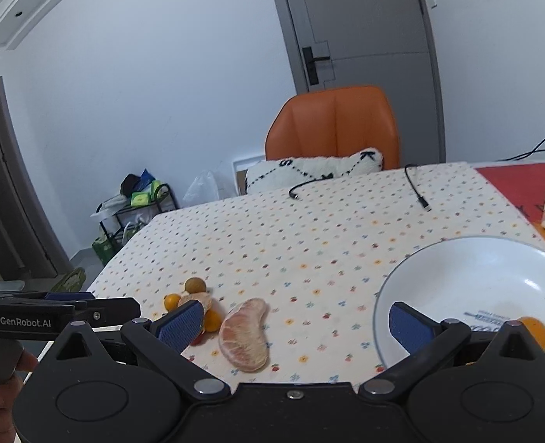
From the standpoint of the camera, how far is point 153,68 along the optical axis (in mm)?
1622

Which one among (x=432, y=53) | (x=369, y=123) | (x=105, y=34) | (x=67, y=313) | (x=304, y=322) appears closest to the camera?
(x=67, y=313)

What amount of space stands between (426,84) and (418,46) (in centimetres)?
25.4

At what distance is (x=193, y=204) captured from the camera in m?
1.74

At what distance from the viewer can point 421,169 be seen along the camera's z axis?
51.8 centimetres

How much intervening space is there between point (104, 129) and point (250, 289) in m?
2.12

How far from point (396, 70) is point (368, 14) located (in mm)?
385

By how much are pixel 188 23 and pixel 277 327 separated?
188.4 centimetres

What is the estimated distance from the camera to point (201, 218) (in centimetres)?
57.1

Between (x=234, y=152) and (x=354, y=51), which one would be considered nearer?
(x=354, y=51)

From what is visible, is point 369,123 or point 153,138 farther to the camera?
point 153,138

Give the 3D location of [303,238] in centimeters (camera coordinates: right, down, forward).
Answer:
(4.4, 2.3, 40.8)

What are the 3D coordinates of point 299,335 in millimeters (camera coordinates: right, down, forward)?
(24, 106, 257)

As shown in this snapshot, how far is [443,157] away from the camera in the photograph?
5.348 ft

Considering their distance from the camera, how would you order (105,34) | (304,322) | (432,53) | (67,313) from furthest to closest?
(105,34) > (432,53) > (304,322) > (67,313)

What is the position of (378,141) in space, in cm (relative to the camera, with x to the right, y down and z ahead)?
(31.7, -24.5, 81.4)

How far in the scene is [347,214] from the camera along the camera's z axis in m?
0.44

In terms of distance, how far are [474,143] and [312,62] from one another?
1003mm

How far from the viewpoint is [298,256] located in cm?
37.0

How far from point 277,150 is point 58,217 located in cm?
247.3

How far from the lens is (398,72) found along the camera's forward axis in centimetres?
144.3

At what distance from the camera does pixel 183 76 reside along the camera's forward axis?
163.5cm

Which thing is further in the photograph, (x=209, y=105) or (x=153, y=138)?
(x=153, y=138)
